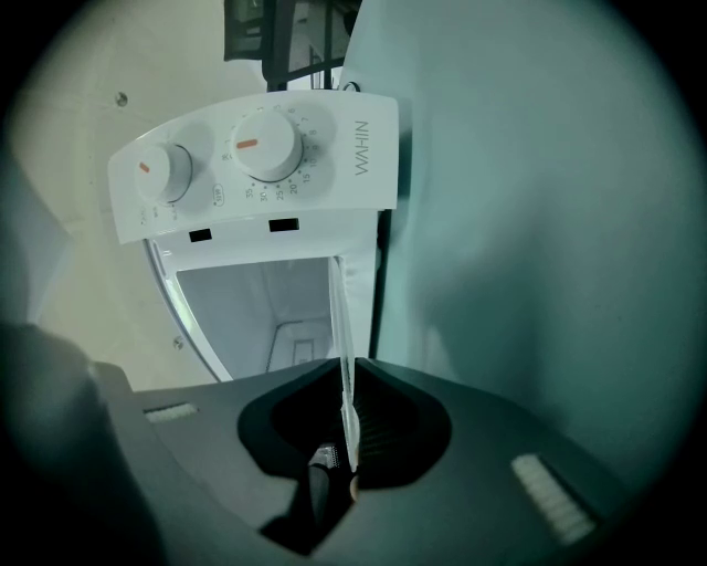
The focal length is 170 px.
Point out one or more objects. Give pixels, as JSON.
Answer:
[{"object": "turntable plate", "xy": [343, 331]}]

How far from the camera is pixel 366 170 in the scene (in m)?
0.111

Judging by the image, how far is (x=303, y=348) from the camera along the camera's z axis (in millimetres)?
438

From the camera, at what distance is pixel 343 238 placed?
0.138m

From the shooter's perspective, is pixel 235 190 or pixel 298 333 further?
pixel 298 333

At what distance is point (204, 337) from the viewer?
0.163 meters

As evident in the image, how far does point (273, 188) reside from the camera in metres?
0.108

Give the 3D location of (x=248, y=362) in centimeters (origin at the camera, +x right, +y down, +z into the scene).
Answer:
(-19.0, 15.2, 25.9)

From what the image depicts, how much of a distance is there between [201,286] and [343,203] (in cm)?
19.6

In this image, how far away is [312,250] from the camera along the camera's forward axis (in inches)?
5.43

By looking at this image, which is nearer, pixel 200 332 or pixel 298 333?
pixel 200 332

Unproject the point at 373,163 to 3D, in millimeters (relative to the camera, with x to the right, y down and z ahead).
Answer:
(16, -86, 109)

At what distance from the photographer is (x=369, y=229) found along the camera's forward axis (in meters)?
0.137

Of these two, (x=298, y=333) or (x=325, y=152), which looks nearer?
(x=325, y=152)

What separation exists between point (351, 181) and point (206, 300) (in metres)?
0.218

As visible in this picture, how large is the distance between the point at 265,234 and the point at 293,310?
40.1 centimetres

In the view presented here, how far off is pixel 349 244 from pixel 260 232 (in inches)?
2.99

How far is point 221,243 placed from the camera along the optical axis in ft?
0.407
